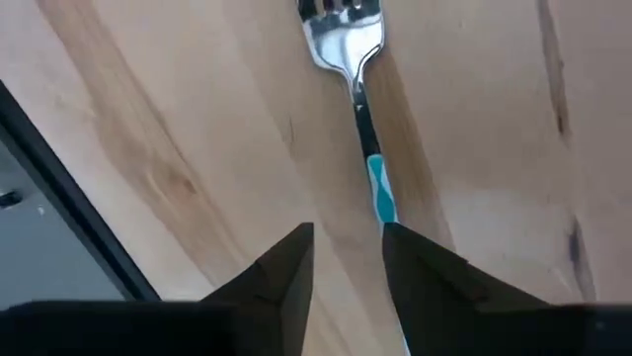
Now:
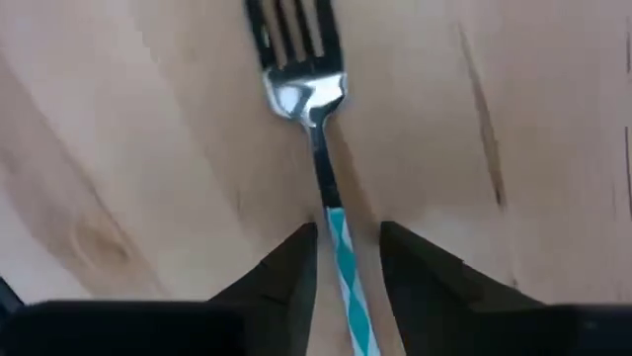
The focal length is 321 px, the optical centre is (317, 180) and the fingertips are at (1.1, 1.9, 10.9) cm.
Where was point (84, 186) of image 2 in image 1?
[156, 122]
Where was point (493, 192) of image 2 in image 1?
[555, 121]
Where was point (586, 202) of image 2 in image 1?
out of view
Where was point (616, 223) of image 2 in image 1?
out of view
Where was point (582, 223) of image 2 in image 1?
out of view
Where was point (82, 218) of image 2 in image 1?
[155, 152]
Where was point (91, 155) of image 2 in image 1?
[165, 95]
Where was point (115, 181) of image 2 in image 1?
[183, 119]
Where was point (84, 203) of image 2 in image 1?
[156, 138]
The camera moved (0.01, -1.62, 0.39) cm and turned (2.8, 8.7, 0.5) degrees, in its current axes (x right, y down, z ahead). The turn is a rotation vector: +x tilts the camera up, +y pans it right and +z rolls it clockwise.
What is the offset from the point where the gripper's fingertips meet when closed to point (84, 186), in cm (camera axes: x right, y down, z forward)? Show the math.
In image 1: (156, 122)
Lens distortion: small
With the camera's turn undone = (156, 122) rotated by (-2.8, -8.7, -0.5) degrees = (91, 135)
Parallax in y = 135 − 186 = -51 px
Pixels from centre = 135 − 180 = -45 px
Depth = (focal length × move down − pixels from centre × move ahead) / parallax = (321 × (-1.62) − (-45) × 0.39) / (-51) = (-520.02 − (-17.55)) / (-51) = -502.47 / (-51) = 9.9 cm
Right of the camera = (x − centre x) × depth / focal length = (84 − 317) × 9.9 / 321 = -7.2 cm
Down from the camera = (y − centre y) × depth / focal length = (186 − 180) × 9.9 / 321 = 0.2 cm
From the fingertips = (right, down, depth) − fingertips = (-7.2, 0.2, 9.9) − (1.1, 1.9, 10.9) = (-8.3, -1.7, -1.0) cm
Between the fingers? no
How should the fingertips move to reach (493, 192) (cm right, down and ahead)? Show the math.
In image 1: (555, 121)
Lens distortion: small
With the camera's turn undone = (555, 121) rotated by (-2.8, -8.7, -0.5) degrees = (485, 140)
Parallax in y = 140 − 192 = -52 px
Pixels from centre = 140 − 180 = -40 px
Depth = (focal length × move down − pixels from centre × move ahead) / parallax = (321 × (-1.62) − (-40) × 0.39) / (-52) = (-520.02 − (-15.6)) / (-52) = -504.42 / (-52) = 9.7 cm
Right of the camera = (x − centre x) × depth / focal length = (493 − 317) × 9.7 / 321 = 5.3 cm
Down from the camera = (y − centre y) × depth / focal length = (192 − 180) × 9.7 / 321 = 0.4 cm
From the fingertips = (right, down, depth) − fingertips = (5.3, 0.4, 9.7) − (1.1, 1.9, 10.9) = (4.2, -1.5, -1.2) cm
Between the fingers? no
